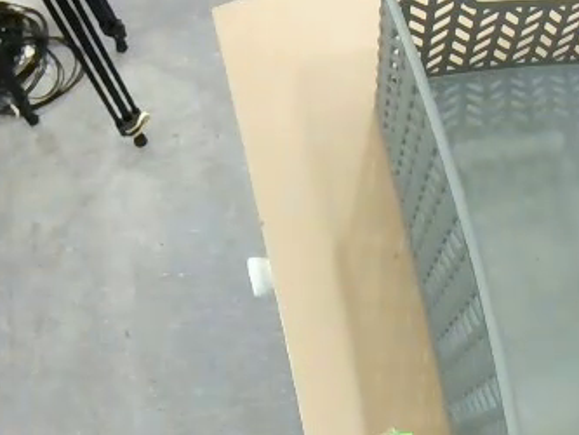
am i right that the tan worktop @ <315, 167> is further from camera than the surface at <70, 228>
No
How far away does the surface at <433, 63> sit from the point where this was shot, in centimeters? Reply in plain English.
The surface at <433, 63> appears at a camera distance of 40.6 centimeters.
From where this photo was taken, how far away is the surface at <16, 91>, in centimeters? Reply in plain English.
Measured from the camera, the surface at <16, 91> is 136.7 centimeters away.
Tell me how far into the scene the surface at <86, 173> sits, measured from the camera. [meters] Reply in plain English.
The surface at <86, 173> has a depth from the camera of 1.410 meters.
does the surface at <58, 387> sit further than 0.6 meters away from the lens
Yes
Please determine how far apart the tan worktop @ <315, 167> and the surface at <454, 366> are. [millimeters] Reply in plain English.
The Euclidean distance from the tan worktop @ <315, 167> to the surface at <454, 366> measures 157 millimeters.
